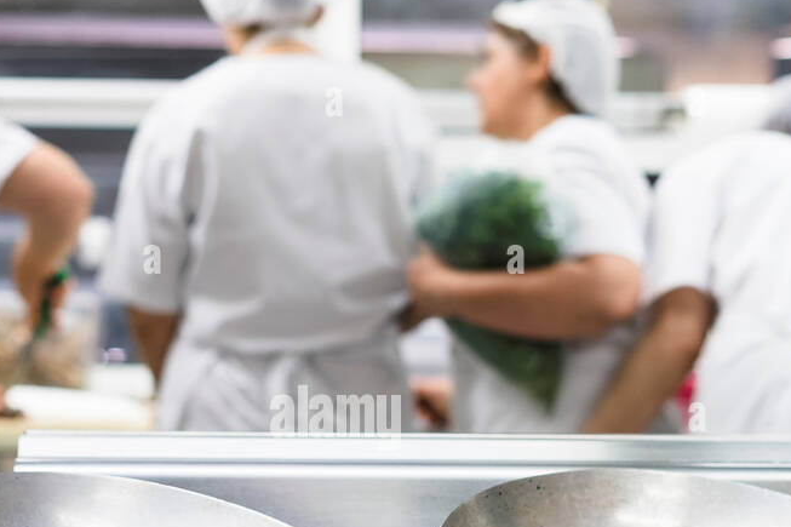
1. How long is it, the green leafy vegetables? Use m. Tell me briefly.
Probably 0.36 meters.
